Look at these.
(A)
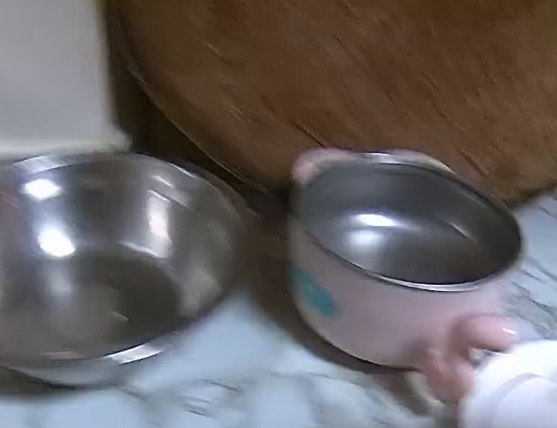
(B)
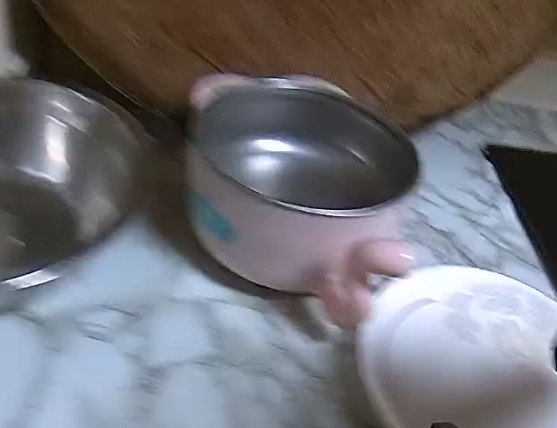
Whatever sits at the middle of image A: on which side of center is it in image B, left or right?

left

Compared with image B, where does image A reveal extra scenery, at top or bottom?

top

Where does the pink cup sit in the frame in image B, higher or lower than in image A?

higher

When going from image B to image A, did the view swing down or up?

up

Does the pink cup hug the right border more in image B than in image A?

no

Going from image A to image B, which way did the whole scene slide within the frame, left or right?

left

